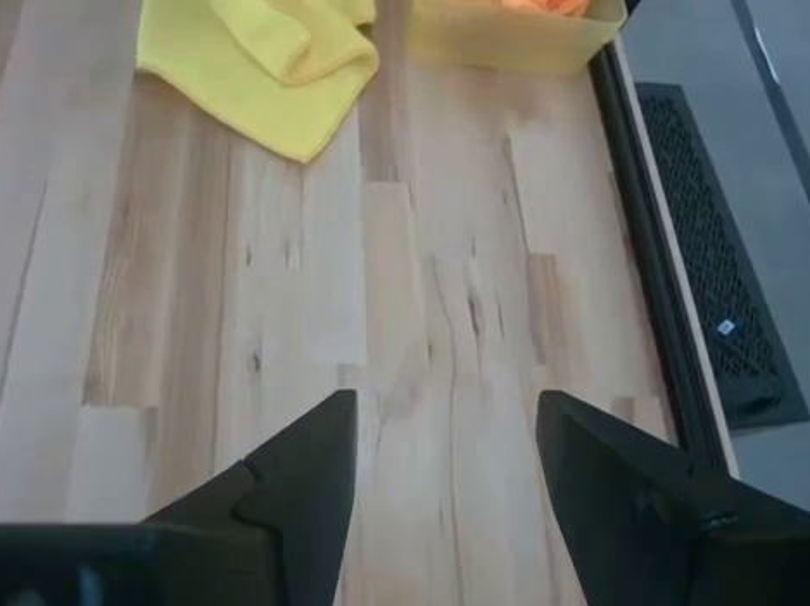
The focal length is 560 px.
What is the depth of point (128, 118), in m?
0.415
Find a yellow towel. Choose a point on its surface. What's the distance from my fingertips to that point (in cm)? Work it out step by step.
Where the fingertips would meet: at (450, 410), depth ≈ 10.9 cm
Yellow towel: at (268, 59), depth ≈ 45.0 cm
Forward = object depth − fingertip depth = 45.0 − 10.9 = 34.1 cm
Right of the fingertips ≈ -11.3 cm
Down from the fingertips ≈ -22.4 cm
Straight-line distance = √(forward² + right² + down²) = √(34.1² + (-11.3)² + (-22.4)²) = 42.3 cm
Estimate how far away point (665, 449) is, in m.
0.078
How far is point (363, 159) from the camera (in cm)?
44.4
